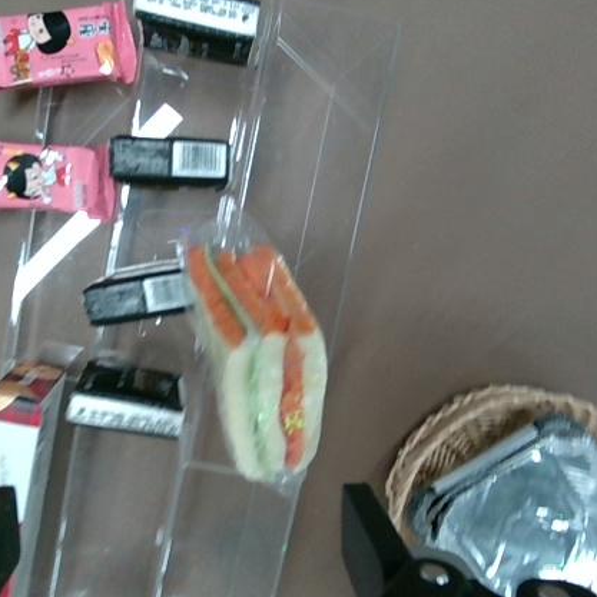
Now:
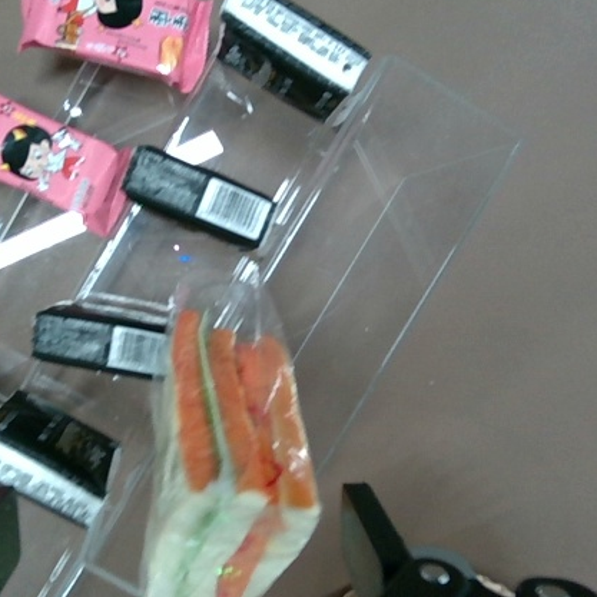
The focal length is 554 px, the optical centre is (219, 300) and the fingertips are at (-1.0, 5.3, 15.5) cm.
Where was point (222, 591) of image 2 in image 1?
[289, 436]
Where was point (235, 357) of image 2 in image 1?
[238, 266]
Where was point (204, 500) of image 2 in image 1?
[242, 353]
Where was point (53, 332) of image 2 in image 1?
[100, 301]
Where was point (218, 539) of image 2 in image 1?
[265, 382]
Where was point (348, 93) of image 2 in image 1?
[254, 37]
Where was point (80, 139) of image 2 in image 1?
[62, 151]
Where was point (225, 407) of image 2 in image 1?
[240, 297]
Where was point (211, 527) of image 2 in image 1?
[256, 374]
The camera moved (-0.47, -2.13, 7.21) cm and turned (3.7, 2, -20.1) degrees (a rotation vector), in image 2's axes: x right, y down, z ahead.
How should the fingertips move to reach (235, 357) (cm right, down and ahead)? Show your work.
In image 1: (238, 266)
Lens distortion: small
With the camera's turn undone = (238, 266) rotated by (-3.7, -2, 20.1) degrees = (223, 306)
Parallax in y = 306 - 357 = -51 px
Pixels from centre = 306 - 300 = 6 px
Depth = (focal length · move down - pixels from centre · move ahead) / parallax = (554 · (-2.13) - 6 · 7.21) / (-51) = (-1180.02 - 43.26) / (-51) = -1223.28 / (-51) = 24.0 cm
Right of the camera = (x - centre x) · depth / focal length = (235 - 219) · 24.0 / 554 = 0.7 cm
Down from the camera = (y - centre y) · depth / focal length = (357 - 300) · 24.0 / 554 = 2.5 cm
Offset = (right, down, depth) - fingertips = (0.7, 2.5, 24.0) - (-1.0, 5.3, 15.5) = (1.7, -2.8, 8.5) cm
Between the fingers? no
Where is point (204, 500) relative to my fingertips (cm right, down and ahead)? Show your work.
In image 1: (242, 353)
Lens distortion: small
With the camera's turn undone = (242, 353) rotated by (-3.7, -2, 20.1) degrees = (197, 390)
Parallax in y = 390 - 500 = -110 px
Pixels from centre = 390 - 300 = 90 px
Depth = (focal length · move down - pixels from centre · move ahead) / parallax = (554 · (-2.13) - 90 · 7.21) / (-110) = (-1180.02 - 648.9) / (-110) = -1828.92 / (-110) = 16.6 cm
Right of the camera = (x - centre x) · depth / focal length = (204 - 219) · 16.6 / 554 = -0.4 cm
Down from the camera = (y - centre y) · depth / focal length = (500 - 300) · 16.6 / 554 = 6.0 cm
Offset = (right, down, depth) - fingertips = (-0.4, 6.0, 16.6) - (-1.0, 5.3, 15.5) = (0.6, 0.7, 1.1) cm
Between the fingers? maybe
